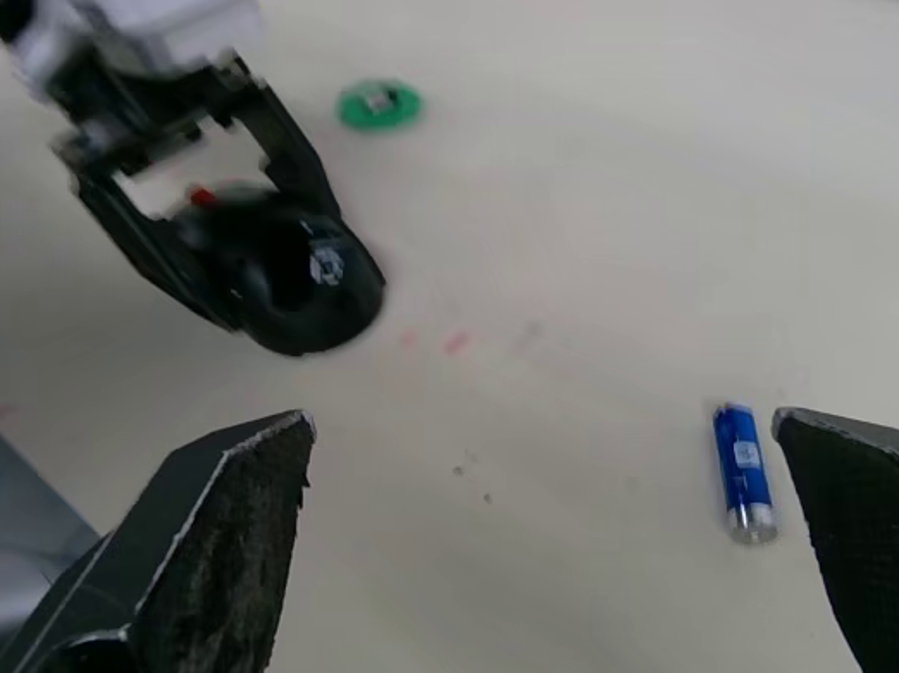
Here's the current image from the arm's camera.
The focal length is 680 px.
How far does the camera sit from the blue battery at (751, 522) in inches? 7.8 inches.
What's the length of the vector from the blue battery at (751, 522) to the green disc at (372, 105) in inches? 10.9 inches.
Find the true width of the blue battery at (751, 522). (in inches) 0.5 inches.
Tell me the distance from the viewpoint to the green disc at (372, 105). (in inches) 13.8 inches.
